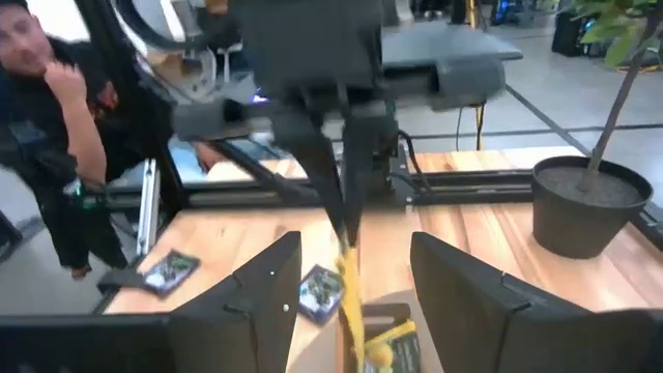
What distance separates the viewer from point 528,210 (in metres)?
0.523

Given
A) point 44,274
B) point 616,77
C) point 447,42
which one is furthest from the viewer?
point 616,77

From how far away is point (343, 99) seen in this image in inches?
7.05

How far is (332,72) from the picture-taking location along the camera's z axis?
0.134m

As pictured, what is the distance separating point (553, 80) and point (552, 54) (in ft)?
3.827

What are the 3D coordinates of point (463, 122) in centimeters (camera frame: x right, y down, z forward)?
(114.2, -55.3, 282.7)

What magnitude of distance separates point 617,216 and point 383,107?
358 millimetres

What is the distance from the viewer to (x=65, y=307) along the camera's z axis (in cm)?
151.5

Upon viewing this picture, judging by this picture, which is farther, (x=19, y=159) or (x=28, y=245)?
(x=28, y=245)

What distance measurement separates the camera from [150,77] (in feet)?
1.656

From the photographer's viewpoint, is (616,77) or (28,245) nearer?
(28,245)

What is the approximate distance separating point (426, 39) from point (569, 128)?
2.220 metres

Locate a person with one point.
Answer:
(41, 124)

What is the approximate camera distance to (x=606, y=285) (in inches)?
15.54

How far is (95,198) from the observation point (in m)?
0.660

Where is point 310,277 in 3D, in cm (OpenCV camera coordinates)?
(-2.4, 11.9, 45.0)

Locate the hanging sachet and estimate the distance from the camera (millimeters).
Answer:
[347,290], 178 millimeters

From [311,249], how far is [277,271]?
435mm

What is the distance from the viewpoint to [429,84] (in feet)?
0.590
